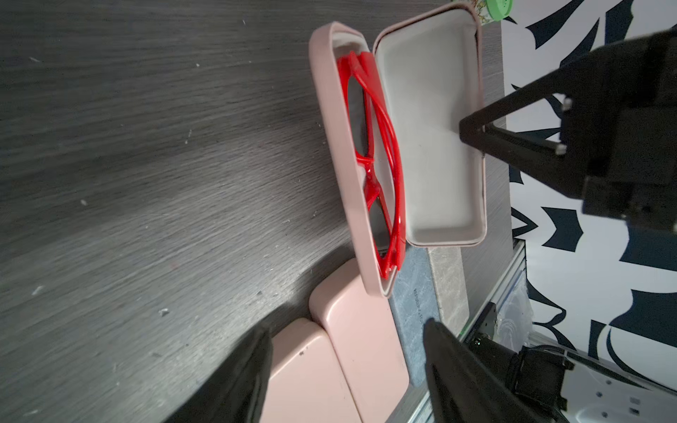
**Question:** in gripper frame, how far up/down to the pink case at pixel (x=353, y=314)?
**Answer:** For the arm to point straight at the pink case at pixel (x=353, y=314), its up/down shift in the gripper frame is 3.3 in down.

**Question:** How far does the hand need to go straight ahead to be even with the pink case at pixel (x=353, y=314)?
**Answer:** Along the gripper's pointing direction, the pink case at pixel (x=353, y=314) lies ahead of the fingertips by 3.1 in.

